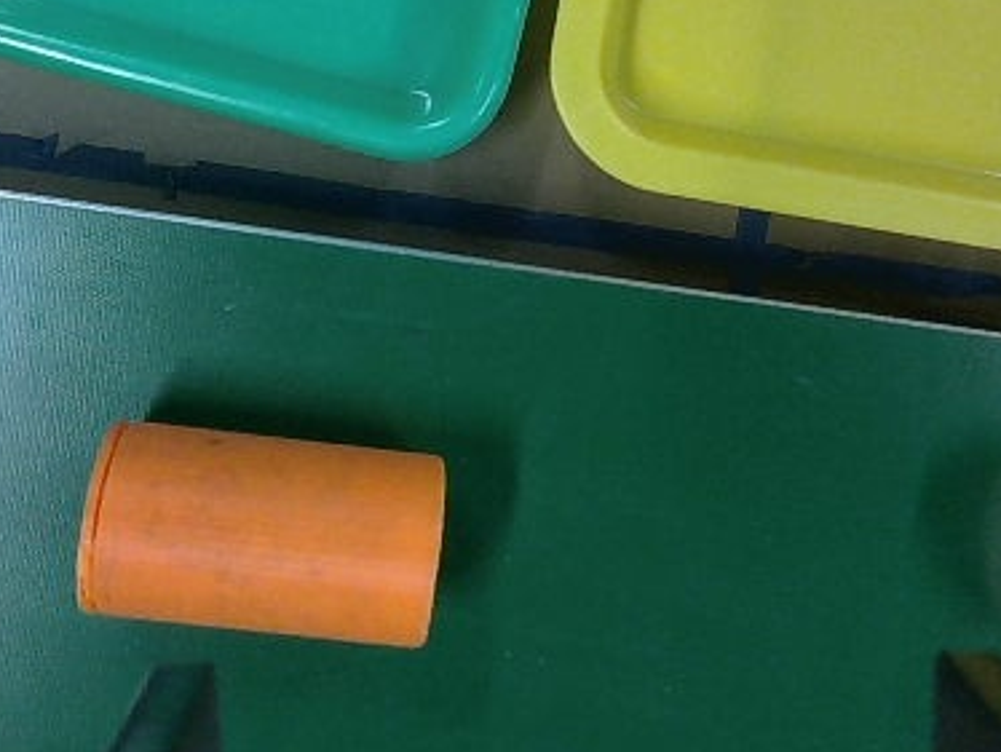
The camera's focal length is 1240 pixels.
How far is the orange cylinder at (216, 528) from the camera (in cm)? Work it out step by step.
Real size ≈ 8.0 cm
Opposite edges: (85, 514), (436, 553)
Apparent size = √((436 − 85)² + (553 − 514)²) = 353 px
Depth = focal length × real size / apparent size = 1240 × 8.0 / 353 = 28.1 cm
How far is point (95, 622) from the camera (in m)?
0.32
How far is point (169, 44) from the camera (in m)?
0.36
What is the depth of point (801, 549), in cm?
32.6
